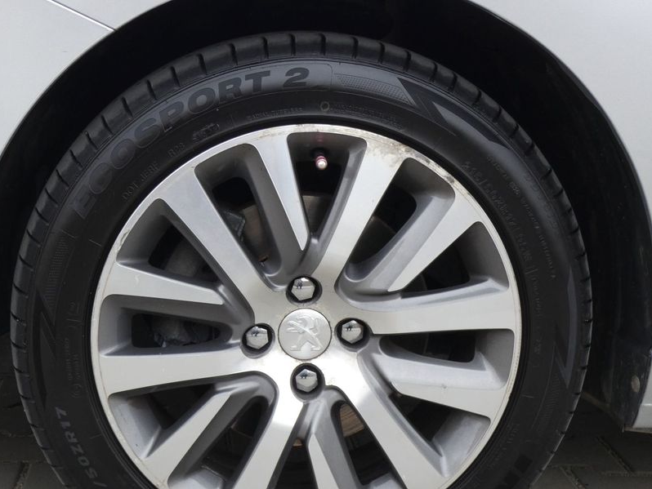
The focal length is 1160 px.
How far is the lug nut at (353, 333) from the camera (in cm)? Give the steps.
Endpoints: (339, 332), (365, 332)
True size ≈ 2.9 cm
Size in pixels = 365 − 339 = 26 px
Distance = focal length × true size / size in pixels = 1160 × 2.9 / 26 = 129.4 cm
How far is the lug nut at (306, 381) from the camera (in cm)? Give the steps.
Endpoints: (306, 367), (306, 393)
True size ≈ 3.0 cm
Size in pixels = 393 − 367 = 26 px
Distance = focal length × true size / size in pixels = 1160 × 3.0 / 26 = 133.8 cm
